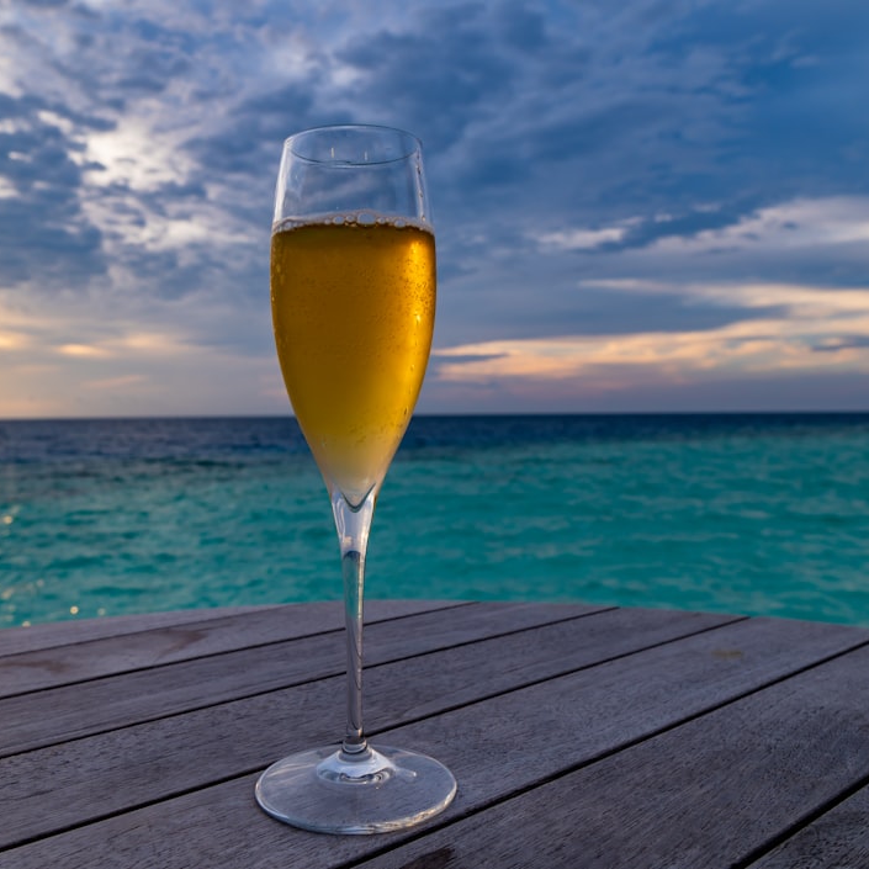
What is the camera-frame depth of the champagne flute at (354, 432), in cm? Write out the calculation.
Edge pixels: (359, 124), (354, 836)
Real size across the line of sight ≈ 25.4 cm
Apparent size = √((359 − 354)² + (836 − 124)²) = 712 px
Focal length ≈ 840 px
Depth = focal length × real size / apparent size = 840 × 25.4 / 712 = 30.0 cm
